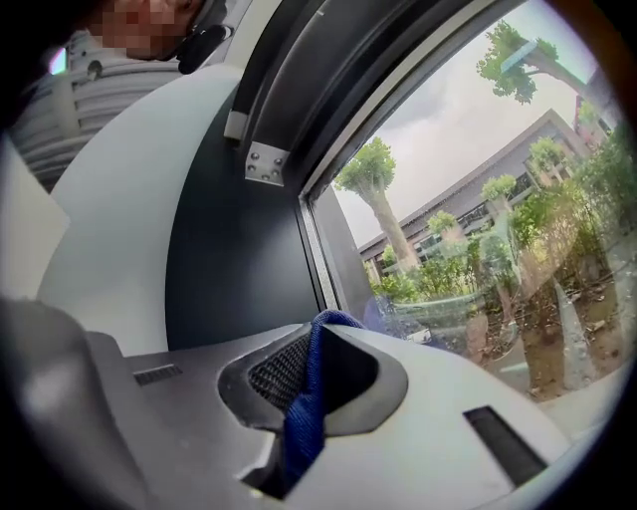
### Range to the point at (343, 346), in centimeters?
The camera is separated from the point at (343, 346) by 8.1 centimeters.

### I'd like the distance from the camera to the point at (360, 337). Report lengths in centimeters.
From where the picture was taken, the point at (360, 337) is about 8.1 centimeters away.

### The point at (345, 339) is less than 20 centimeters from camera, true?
Yes

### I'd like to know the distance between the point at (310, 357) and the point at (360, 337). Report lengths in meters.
The straight-line distance between the point at (310, 357) and the point at (360, 337) is 0.043 meters.

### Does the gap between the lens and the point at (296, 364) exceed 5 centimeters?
Yes

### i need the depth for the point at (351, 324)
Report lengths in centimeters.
The depth of the point at (351, 324) is 10.5 centimeters.

